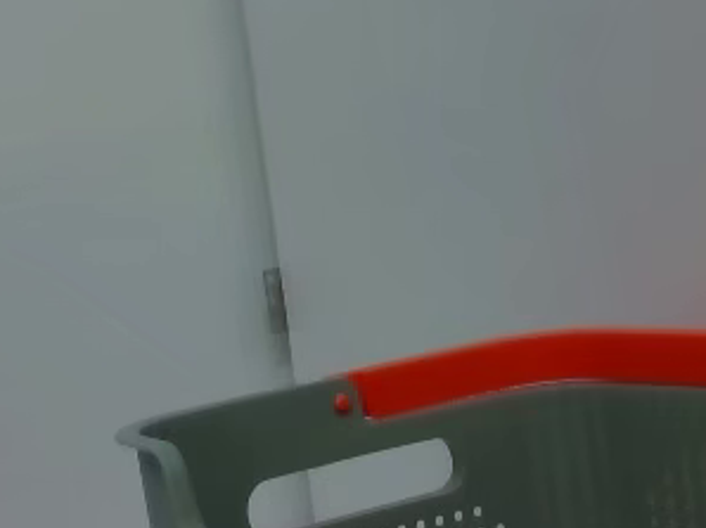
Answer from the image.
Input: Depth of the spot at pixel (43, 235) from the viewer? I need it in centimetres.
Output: Around 90.8 centimetres
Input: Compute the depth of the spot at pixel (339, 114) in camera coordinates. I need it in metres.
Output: Around 0.892 metres
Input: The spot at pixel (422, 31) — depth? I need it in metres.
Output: Around 0.820 metres
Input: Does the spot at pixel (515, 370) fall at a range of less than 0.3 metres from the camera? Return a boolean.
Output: False
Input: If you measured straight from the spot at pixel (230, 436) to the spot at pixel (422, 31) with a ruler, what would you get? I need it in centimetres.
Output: Around 30.3 centimetres
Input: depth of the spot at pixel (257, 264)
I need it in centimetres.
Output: Around 97.6 centimetres
